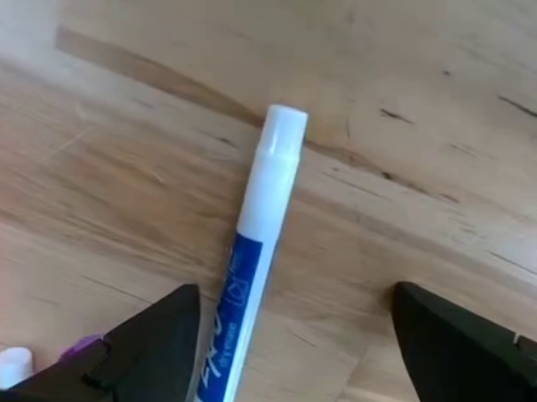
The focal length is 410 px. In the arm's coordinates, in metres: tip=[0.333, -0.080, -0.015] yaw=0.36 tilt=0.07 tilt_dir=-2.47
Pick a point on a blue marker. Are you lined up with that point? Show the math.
Blue marker: pixel (237, 287)
Where the gripper would land: (300, 300)
Offset right in the image ≈ -0.015 m
Offset up in the image ≈ 0.012 m
Image right, in the arm's axes = (cos(yaw), sin(yaw)) = (cos(0.36), sin(0.36)) = (0.936, 0.352)
Image up, in the arm's axes = (-sin(yaw), cos(yaw)) = (-0.352, 0.936)
Move = offset right × image right + offset up × image up = -0.015 × (0.936, 0.352) + 0.012 × (-0.352, 0.936) = (-0.018, 0.006) m
Target = tip + move = (0.333, -0.080) + (-0.018, 0.006) = (0.315, -0.074) m
Length of the move = √((-0.018)² + 0.006²) = 0.019 m
Lined up (within 0.02 m)? 0.019 < 0.02, so yes
